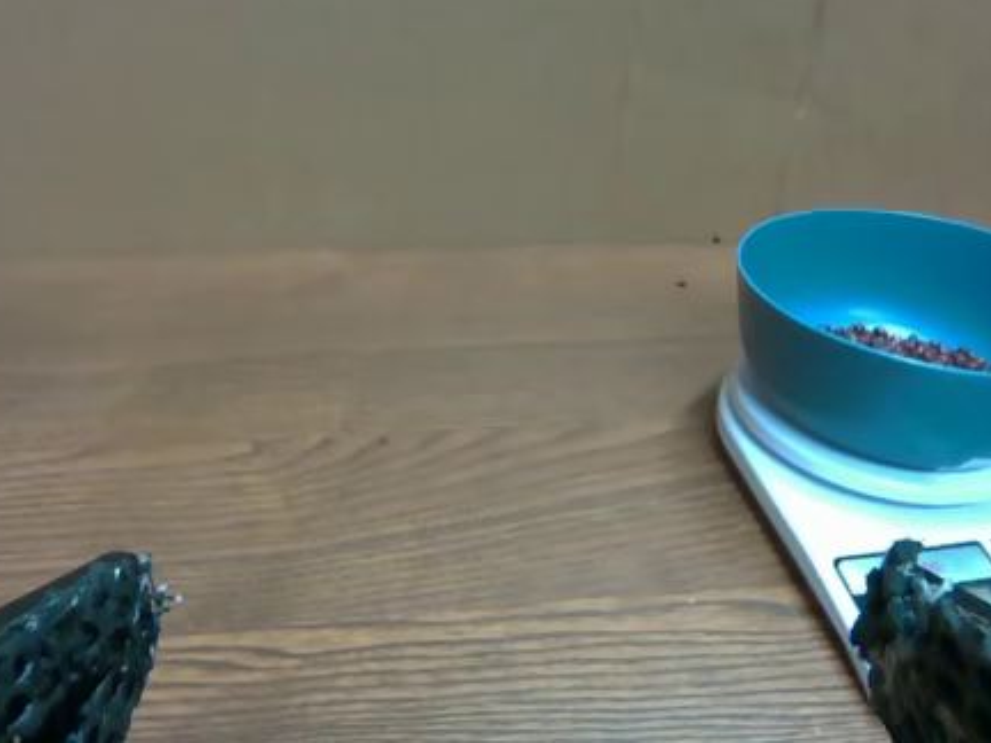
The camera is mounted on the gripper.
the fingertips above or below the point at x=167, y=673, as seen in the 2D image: above
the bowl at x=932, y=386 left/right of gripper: right
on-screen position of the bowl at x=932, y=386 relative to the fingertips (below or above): above
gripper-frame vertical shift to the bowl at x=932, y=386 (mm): down: 69
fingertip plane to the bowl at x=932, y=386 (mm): 172
